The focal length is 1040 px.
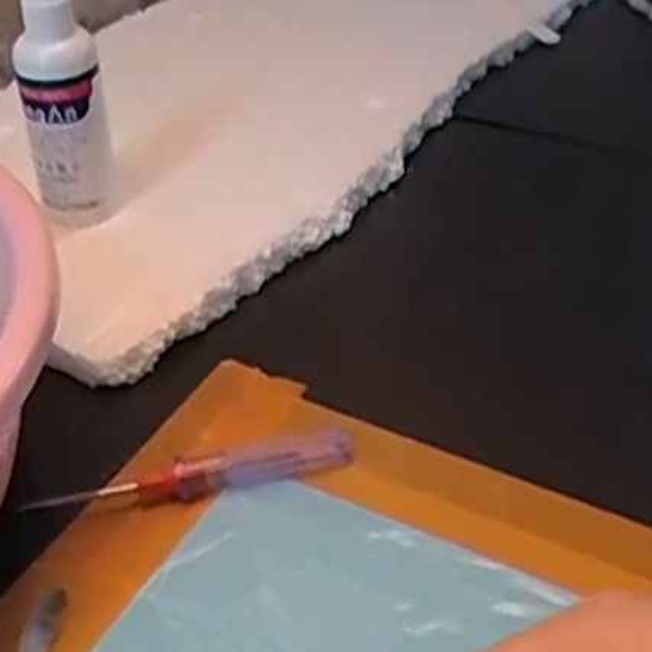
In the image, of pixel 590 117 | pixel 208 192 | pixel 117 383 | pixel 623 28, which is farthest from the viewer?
pixel 623 28

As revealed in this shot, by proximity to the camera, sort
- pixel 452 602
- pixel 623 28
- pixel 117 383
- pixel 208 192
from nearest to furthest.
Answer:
1. pixel 452 602
2. pixel 117 383
3. pixel 208 192
4. pixel 623 28

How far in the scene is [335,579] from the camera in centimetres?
36.6

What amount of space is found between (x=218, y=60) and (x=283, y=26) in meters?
0.059

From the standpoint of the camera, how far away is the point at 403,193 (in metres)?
0.558

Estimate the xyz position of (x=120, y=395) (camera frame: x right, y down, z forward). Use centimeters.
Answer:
(-8.9, 3.0, 44.4)

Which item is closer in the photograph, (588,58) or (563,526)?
(563,526)

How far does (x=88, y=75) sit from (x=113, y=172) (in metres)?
0.056

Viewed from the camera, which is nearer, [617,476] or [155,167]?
[617,476]

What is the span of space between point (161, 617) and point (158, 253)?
0.614ft

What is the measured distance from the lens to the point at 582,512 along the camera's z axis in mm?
388

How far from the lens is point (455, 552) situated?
1.220 ft

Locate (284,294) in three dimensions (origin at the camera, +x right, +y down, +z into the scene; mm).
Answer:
(-20, -16, 505)

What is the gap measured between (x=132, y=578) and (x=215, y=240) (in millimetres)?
186

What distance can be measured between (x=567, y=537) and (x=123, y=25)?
46.1 cm

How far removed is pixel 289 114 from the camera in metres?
0.586

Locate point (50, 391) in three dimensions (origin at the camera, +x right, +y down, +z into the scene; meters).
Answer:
(-0.117, 0.028, 0.437)

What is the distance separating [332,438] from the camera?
410mm

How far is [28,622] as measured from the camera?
33.8 cm

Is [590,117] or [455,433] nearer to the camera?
[455,433]

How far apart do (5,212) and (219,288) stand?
0.408ft

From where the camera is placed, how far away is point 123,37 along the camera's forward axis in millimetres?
663

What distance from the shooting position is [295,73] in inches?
24.64
